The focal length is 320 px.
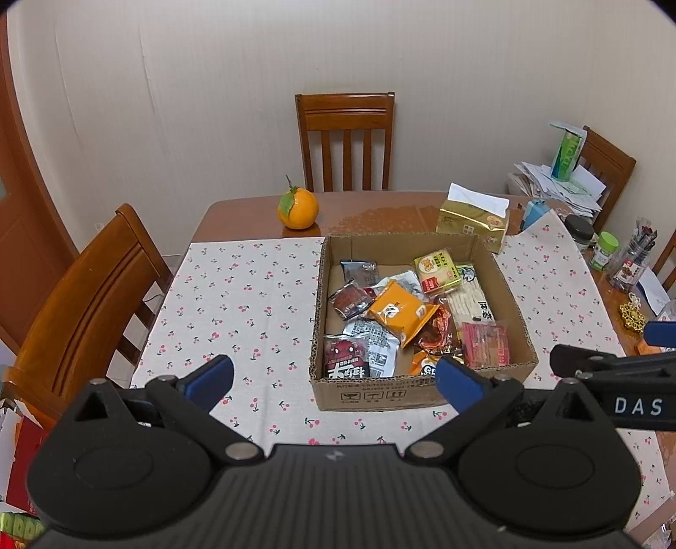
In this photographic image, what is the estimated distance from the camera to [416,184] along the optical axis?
4.492 ft

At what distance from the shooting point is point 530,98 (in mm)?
1014

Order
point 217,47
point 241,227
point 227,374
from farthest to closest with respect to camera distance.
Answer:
point 217,47 > point 241,227 > point 227,374

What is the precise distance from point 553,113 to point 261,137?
135.0cm

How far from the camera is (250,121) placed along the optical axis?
1.152m

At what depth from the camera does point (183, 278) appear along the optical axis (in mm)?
515

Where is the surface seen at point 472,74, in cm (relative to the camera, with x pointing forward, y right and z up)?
(98.3, 56.5, 85.7)

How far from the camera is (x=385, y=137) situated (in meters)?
1.146

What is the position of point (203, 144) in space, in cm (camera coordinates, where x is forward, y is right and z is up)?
(120.9, -58.0, 61.5)

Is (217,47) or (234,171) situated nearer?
(217,47)

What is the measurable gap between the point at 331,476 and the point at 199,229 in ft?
2.174

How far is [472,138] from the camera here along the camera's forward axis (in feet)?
3.897

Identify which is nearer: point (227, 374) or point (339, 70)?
point (227, 374)

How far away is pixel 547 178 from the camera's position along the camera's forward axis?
102.9cm

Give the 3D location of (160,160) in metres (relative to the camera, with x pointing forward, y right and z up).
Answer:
(1.241, -0.823, 0.582)

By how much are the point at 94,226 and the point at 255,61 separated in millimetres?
1357

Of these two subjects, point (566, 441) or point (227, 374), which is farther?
point (227, 374)

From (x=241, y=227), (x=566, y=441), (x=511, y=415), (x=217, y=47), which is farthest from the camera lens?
(x=217, y=47)

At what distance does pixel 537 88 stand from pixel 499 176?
1.613ft

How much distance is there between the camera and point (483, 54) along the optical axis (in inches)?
35.98

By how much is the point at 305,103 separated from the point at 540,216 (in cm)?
92.7

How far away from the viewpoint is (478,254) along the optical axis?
1.534ft

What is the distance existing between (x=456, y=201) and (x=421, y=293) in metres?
0.234
